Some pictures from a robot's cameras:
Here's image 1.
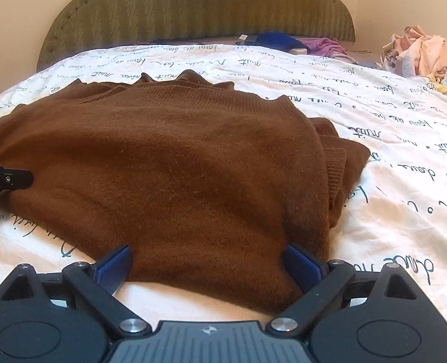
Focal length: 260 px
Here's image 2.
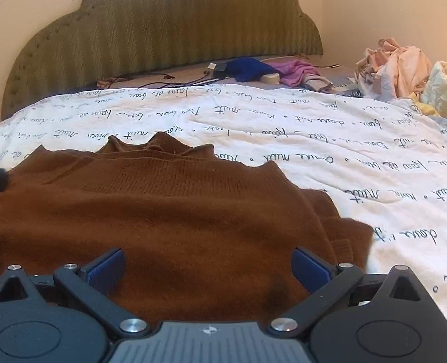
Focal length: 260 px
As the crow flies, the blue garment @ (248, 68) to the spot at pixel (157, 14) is 48.8 centimeters.
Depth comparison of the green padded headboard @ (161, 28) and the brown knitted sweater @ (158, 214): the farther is the green padded headboard.
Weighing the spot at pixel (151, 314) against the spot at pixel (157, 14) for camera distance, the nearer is the spot at pixel (151, 314).
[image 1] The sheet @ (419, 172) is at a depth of 20.5 centimeters.
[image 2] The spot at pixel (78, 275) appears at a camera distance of 8.0 centimeters.
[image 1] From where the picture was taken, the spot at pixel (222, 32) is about 113.9 centimeters away.
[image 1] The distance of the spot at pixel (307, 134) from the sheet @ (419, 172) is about 13.0 centimeters.
